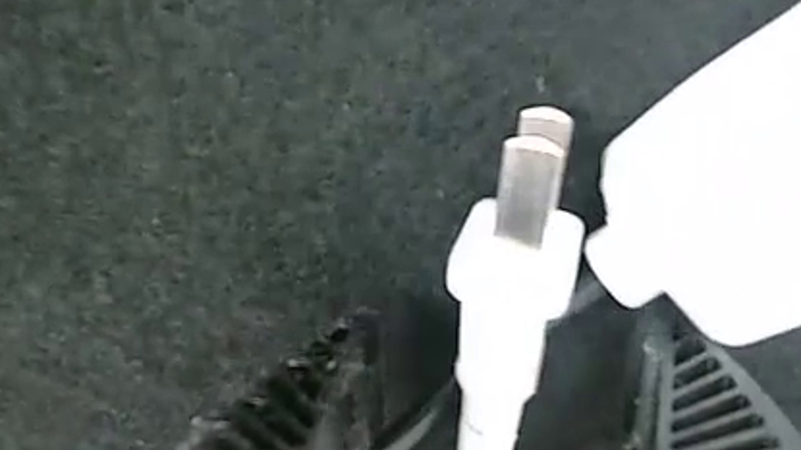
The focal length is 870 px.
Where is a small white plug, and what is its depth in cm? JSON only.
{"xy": [514, 259], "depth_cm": 10.1}
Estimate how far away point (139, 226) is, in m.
0.124
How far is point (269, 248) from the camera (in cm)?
12.4
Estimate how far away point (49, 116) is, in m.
0.117
